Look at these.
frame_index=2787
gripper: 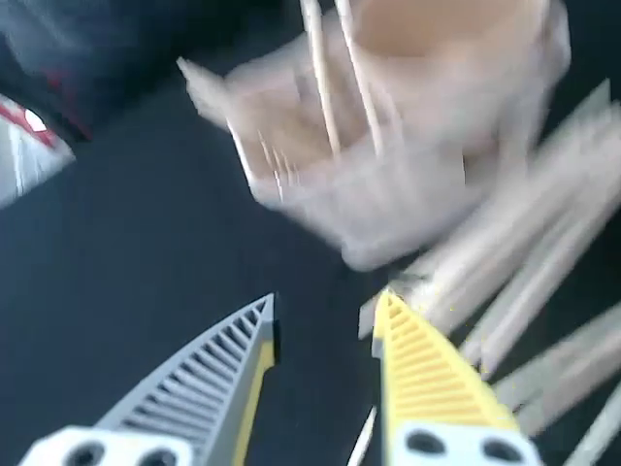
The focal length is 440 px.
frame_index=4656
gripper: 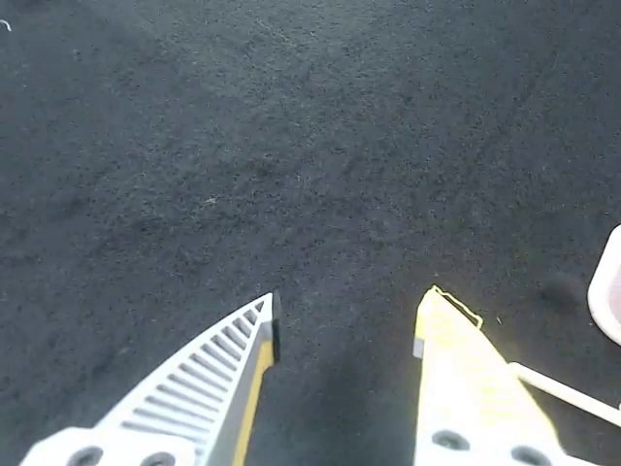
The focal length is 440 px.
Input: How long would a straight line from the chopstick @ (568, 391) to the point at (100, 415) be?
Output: approx 17.9 cm
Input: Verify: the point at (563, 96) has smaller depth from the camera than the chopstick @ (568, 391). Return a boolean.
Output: False
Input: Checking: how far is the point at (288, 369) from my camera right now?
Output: I'd estimate 16.8 cm.
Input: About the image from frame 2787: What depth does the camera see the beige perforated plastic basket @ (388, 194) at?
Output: Around 29.2 cm.
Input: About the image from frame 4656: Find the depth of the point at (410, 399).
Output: I'd say 16.9 cm.
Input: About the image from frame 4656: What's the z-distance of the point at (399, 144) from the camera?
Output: Roughly 22.9 cm from the viewpoint.
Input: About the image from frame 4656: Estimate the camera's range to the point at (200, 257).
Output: I'd estimate 18.5 cm.
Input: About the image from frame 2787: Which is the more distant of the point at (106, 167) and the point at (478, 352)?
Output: My answer is the point at (106, 167).
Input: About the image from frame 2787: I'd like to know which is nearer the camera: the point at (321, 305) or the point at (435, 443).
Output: Looks like the point at (435, 443).
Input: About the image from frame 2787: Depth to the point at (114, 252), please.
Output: Around 43.0 cm.
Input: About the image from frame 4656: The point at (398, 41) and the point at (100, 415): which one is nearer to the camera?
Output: That would be the point at (100, 415).
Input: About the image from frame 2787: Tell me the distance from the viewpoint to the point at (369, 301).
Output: The point at (369, 301) sits about 32.3 cm away.
